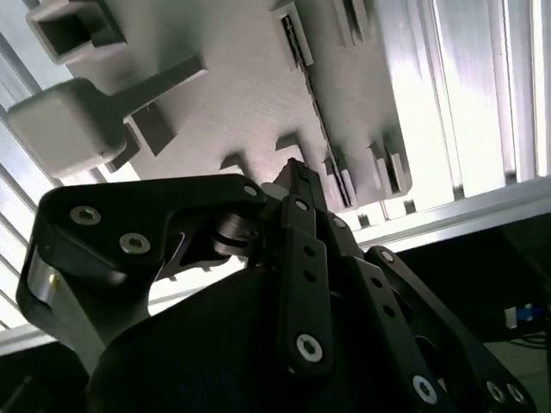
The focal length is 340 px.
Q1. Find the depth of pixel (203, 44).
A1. 22.6 centimeters or so.

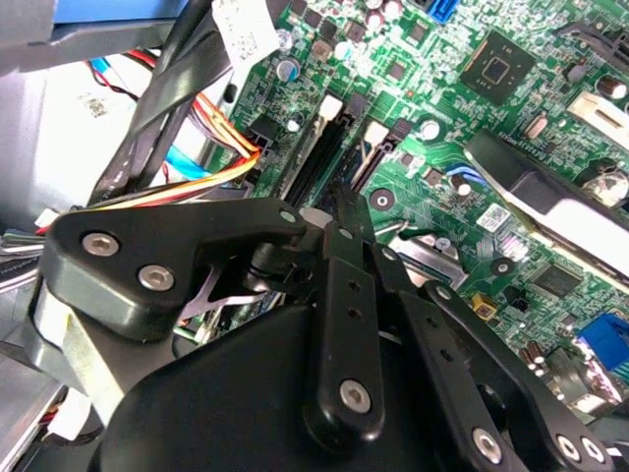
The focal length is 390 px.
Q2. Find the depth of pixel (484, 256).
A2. 20.0 centimeters or so.

